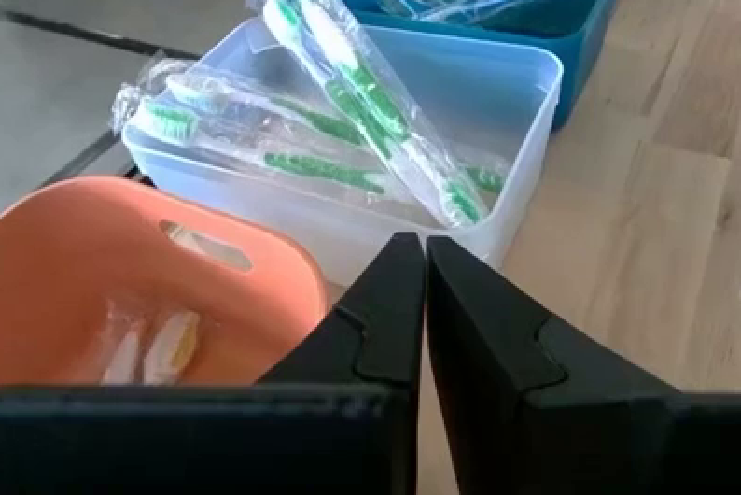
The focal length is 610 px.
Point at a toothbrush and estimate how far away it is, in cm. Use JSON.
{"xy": [165, 122], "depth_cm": 28.8}
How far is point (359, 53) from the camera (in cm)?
31.4
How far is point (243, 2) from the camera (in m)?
2.675
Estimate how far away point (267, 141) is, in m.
0.302
